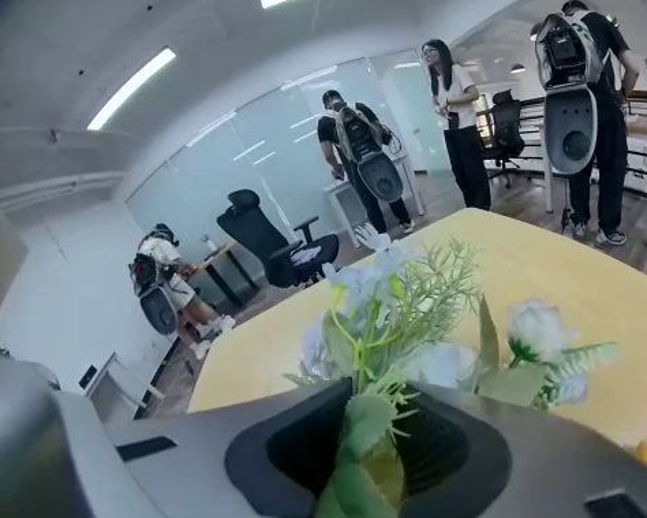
The point at [462, 204]: less than 3.7m from camera? Reply YES or NO.
Answer: YES.
Quick one: depth of the point at [483, 276], in meters? Answer in a sentence.
Answer: The distance from the camera to the point at [483, 276] is 0.22m.
The point at [520, 189] from the point at [483, 276], distance, in meters? Answer in a sentence.
Answer: The distance separating the point at [520, 189] and the point at [483, 276] is roughly 2.77m.
Estimate the camera's range to the point at [537, 211]. Report lengths in meters. Answer in a sentence.
Answer: The camera depth at the point at [537, 211] is 1.30m.
